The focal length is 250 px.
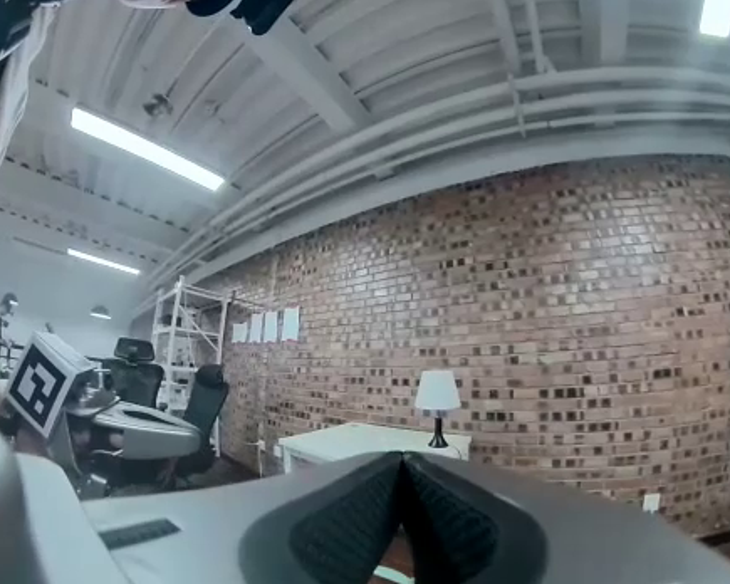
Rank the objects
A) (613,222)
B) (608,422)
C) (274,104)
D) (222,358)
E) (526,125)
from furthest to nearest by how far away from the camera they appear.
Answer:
(222,358) → (274,104) → (526,125) → (613,222) → (608,422)

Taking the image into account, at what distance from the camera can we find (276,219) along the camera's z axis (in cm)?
275.1

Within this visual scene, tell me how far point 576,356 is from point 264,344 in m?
2.367

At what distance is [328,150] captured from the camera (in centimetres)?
162.7

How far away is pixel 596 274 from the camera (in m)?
0.960

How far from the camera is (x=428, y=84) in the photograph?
1419mm

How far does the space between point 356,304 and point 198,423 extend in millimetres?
1444

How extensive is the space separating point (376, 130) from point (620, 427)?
2071 millimetres

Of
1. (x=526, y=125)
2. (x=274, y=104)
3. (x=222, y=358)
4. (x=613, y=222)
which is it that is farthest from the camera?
(x=222, y=358)

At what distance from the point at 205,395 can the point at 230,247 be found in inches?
84.24

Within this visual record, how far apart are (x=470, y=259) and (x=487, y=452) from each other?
1078 mm

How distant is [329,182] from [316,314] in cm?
108.1

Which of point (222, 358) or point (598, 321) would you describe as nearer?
point (598, 321)

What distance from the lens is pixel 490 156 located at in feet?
4.859

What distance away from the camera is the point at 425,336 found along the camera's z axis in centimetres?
142.3

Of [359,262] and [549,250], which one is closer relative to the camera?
[549,250]

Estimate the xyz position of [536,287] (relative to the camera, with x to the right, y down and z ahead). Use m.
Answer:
(0.882, -0.038, 1.132)

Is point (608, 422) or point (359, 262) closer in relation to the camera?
point (608, 422)

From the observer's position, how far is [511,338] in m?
1.143

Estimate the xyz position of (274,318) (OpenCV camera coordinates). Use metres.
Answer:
(-0.826, 0.226, 2.268)

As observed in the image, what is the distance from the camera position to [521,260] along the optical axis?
121.3 centimetres

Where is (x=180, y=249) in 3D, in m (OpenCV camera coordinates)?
(-2.457, -0.602, 3.070)

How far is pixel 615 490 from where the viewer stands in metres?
0.606
